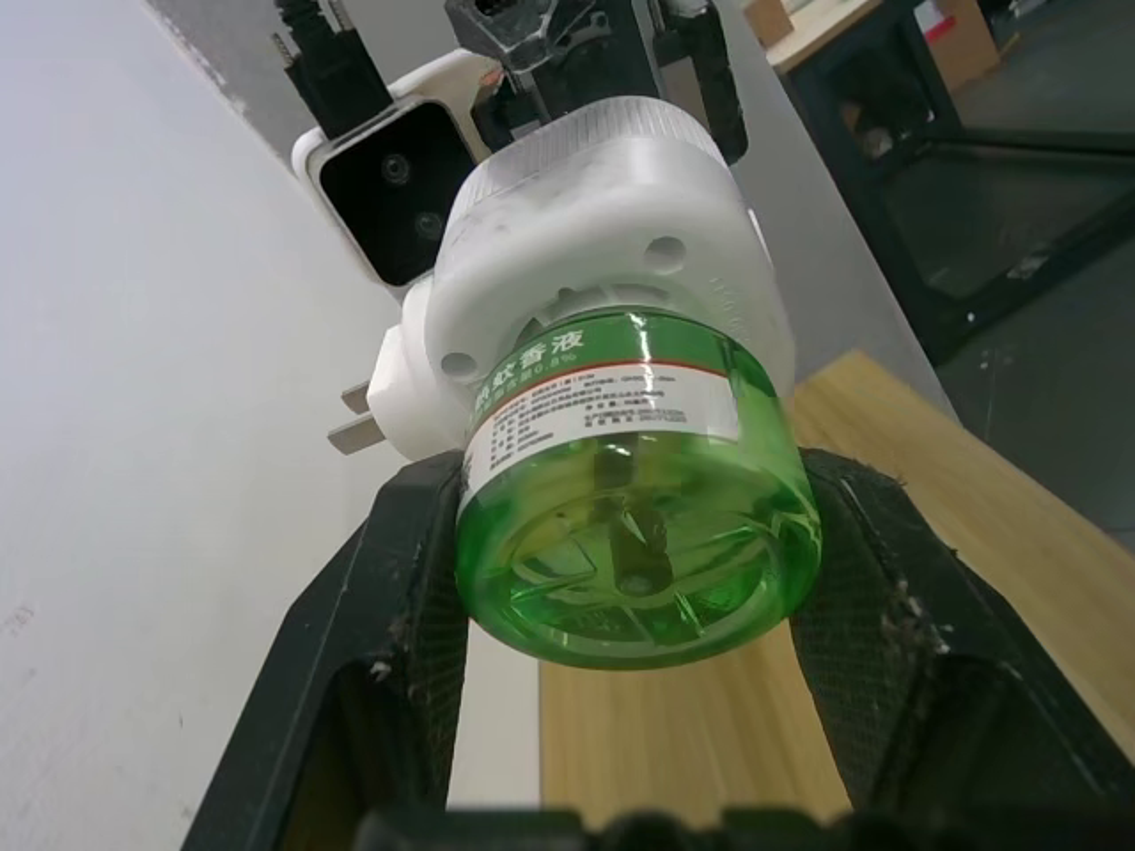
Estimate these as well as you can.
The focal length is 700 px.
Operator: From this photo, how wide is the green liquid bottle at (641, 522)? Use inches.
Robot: ~1.5in
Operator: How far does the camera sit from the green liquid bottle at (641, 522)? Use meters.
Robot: ~0.075m
